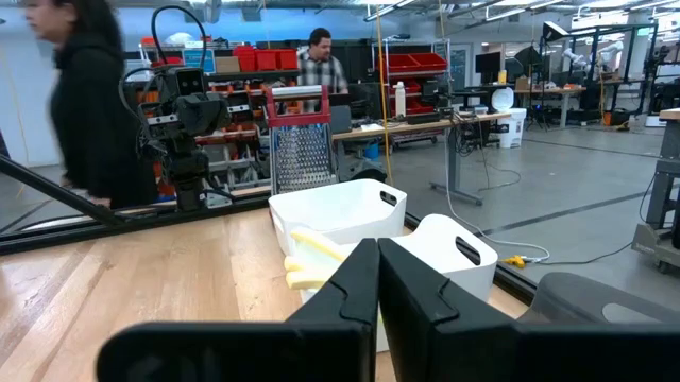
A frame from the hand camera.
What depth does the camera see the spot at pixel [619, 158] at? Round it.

Around 393 centimetres.

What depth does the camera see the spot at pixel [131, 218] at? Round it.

Around 69 centimetres.

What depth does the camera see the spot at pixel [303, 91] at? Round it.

Around 63 centimetres.

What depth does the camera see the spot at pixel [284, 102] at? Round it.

Around 63 centimetres.

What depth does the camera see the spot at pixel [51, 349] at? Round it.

Around 37 centimetres.

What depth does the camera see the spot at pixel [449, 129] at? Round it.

Around 297 centimetres.

